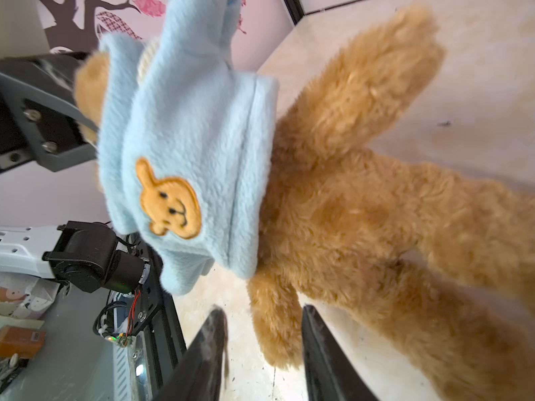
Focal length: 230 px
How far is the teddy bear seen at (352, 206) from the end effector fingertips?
63 mm, roughly.
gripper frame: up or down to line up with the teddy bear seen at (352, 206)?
Shift up.
